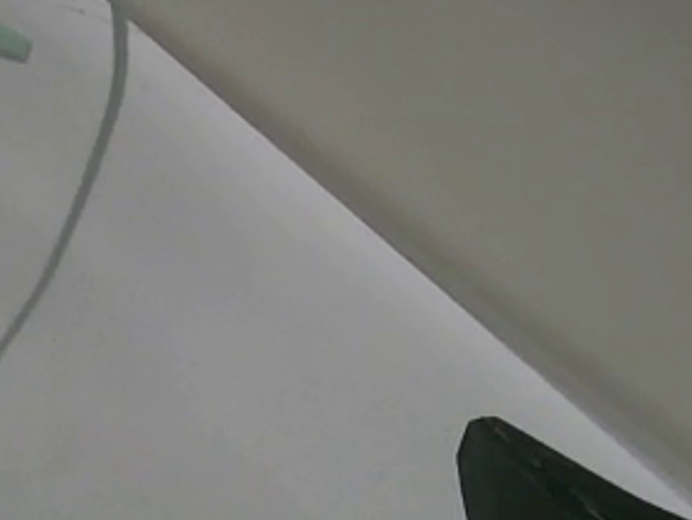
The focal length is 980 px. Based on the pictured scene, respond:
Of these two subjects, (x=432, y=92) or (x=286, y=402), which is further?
(x=432, y=92)

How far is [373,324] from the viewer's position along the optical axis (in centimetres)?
68.1

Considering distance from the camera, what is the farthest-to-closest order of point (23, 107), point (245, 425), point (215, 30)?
point (215, 30)
point (23, 107)
point (245, 425)

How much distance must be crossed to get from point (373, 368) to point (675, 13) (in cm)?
27.7

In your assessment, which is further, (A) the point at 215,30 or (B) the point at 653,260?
(A) the point at 215,30

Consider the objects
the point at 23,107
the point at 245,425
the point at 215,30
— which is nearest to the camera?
the point at 245,425

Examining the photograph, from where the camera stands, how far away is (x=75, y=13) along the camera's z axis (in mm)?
806

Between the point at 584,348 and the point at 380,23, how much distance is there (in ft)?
0.875

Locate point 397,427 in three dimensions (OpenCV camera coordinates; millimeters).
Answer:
(32, 107, 626)

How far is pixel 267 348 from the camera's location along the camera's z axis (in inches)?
24.94

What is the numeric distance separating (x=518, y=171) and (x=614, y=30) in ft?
0.371

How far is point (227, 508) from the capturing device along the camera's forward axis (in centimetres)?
54.3

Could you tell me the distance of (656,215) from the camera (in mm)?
633

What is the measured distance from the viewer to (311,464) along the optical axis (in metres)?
0.583

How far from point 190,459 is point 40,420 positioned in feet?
0.294

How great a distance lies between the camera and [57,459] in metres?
0.525

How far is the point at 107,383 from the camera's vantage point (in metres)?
0.571

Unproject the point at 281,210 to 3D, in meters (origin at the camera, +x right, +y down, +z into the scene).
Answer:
(-0.049, -0.036, 0.729)

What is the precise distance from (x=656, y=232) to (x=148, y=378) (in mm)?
328

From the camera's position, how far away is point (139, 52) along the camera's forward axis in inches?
31.44

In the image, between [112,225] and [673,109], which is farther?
[112,225]

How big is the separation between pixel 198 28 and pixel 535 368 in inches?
14.81

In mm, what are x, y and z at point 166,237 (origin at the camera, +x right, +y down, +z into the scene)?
(-125, -15, 668)
